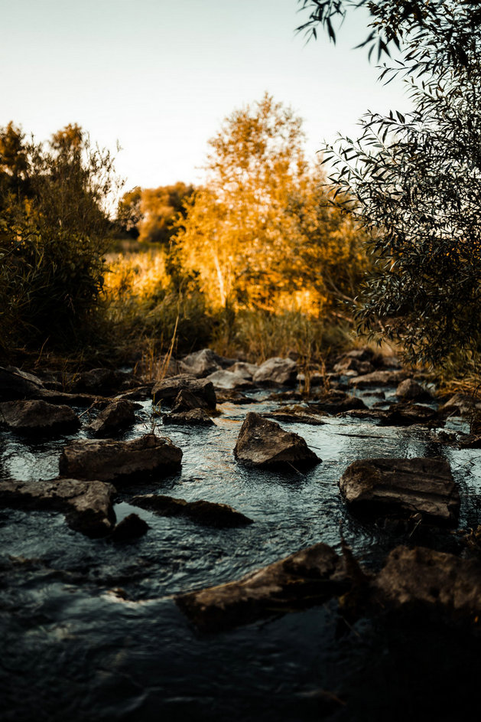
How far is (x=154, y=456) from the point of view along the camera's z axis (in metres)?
4.02

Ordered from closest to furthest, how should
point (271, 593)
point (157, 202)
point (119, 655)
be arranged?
point (119, 655)
point (271, 593)
point (157, 202)

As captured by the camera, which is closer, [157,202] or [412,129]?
[412,129]

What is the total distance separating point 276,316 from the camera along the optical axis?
45.0 feet

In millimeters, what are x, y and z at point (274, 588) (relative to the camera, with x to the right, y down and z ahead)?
(163, 1078, 2432)

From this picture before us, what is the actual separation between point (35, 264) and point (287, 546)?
19.0 ft

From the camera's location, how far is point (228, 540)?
118 inches

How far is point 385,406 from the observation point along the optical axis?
755 cm

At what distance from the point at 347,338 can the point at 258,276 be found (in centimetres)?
503

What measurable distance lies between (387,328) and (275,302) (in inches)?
484

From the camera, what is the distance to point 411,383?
8430 millimetres

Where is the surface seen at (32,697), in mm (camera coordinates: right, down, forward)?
(-725, 1170, 1786)

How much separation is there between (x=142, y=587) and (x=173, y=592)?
0.15 meters

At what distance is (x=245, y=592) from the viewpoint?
7.73 ft

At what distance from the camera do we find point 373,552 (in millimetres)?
2926

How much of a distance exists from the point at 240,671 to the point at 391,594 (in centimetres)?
81

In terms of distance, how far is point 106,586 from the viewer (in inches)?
96.7

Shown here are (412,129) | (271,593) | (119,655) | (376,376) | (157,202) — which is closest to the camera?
(119,655)

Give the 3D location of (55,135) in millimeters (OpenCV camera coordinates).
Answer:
(-3197, -3885, 8852)

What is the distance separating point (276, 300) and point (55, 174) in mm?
9958

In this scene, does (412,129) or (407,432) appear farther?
(407,432)

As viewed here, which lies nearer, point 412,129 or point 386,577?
point 386,577

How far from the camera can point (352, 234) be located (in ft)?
48.4
